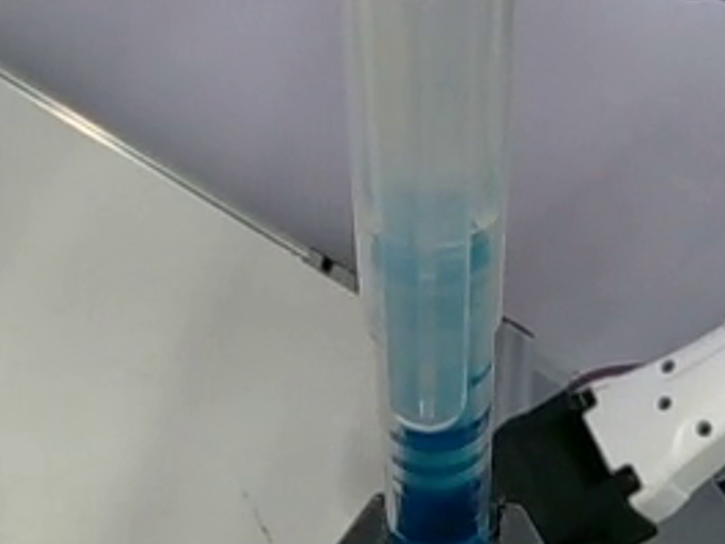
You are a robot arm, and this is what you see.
Depth comparison of the spot at pixel [127, 270] and the spot at pixel [561, 177]: the farther is the spot at pixel [561, 177].
Depth comparison of the spot at pixel [193, 460] and the spot at pixel [322, 245]: the farther is the spot at pixel [322, 245].
Depth comparison of the spot at pixel [709, 303] and the spot at pixel [20, 149]: the farther is the spot at pixel [709, 303].
The z-distance from the camera to the spot at pixel [591, 300] is eighty-one centimetres.
